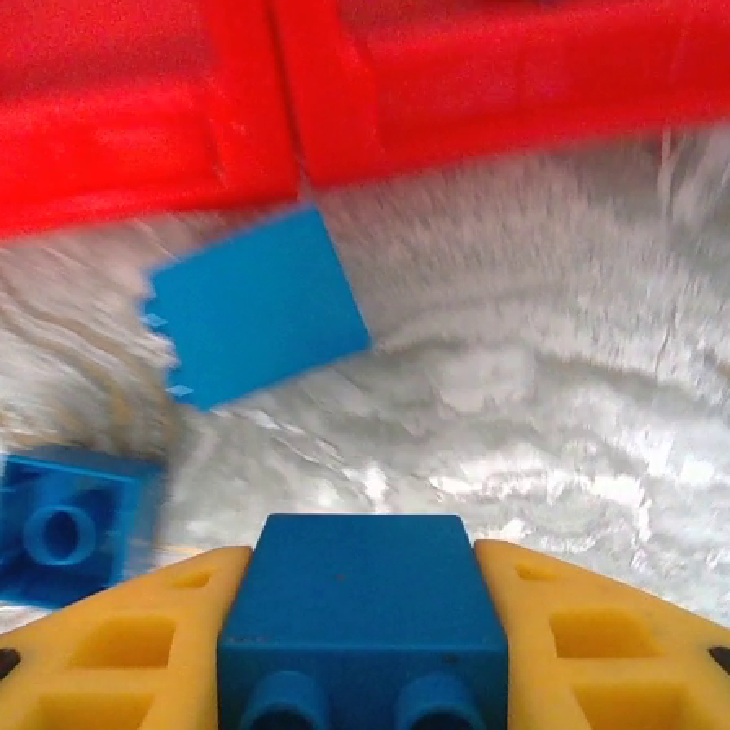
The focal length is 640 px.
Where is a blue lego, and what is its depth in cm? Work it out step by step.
Location: (360, 602)
Edge pixels: (227, 621), (499, 621)
Span in pixels = 499 - 227 = 272 px
True span ≈ 2.7 cm
Distance from the camera = focal length × true span / span in pixels = 640 × 2.7 / 272 = 6.4 cm
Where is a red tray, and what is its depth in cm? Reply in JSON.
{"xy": [44, 129], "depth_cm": 11.9}
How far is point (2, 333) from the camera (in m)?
0.163
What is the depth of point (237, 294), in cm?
12.8
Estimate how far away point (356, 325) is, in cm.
12.8
